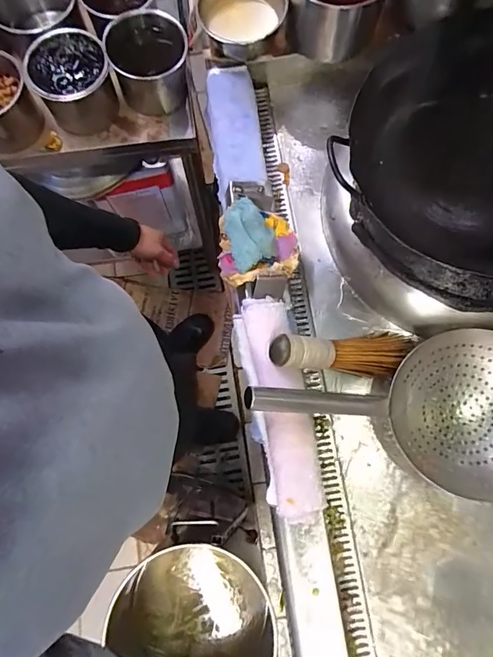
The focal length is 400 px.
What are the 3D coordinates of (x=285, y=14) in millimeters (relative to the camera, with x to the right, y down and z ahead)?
(77, -614, 784)

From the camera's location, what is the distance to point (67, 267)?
0.341 metres

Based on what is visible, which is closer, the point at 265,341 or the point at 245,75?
the point at 265,341

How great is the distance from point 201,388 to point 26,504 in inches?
50.45

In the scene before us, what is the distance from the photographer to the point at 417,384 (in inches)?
26.43

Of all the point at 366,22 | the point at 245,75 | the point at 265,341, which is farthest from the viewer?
the point at 245,75

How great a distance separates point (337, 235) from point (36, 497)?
0.644 metres

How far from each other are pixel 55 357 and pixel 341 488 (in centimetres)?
57.1

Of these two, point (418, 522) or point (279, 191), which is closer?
point (418, 522)

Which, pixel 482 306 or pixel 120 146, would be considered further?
pixel 120 146

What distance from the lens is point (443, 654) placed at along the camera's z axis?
617 mm

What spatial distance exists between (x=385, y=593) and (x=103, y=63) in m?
1.053

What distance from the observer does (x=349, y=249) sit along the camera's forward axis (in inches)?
28.42

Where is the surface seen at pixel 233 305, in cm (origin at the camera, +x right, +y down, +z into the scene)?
(-5.2, -8.9, 154.1)

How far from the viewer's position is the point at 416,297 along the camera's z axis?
681 mm

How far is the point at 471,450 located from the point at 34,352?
667 mm

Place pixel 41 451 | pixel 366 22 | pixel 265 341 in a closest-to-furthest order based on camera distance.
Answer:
pixel 41 451 → pixel 265 341 → pixel 366 22

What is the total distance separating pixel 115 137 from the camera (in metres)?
0.841

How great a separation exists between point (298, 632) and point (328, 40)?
1008 mm

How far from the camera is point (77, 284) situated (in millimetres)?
342

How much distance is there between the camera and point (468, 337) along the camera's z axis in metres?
0.653

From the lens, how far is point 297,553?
613 millimetres

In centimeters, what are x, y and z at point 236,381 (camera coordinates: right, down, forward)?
(-3.8, 19.6, 146.6)
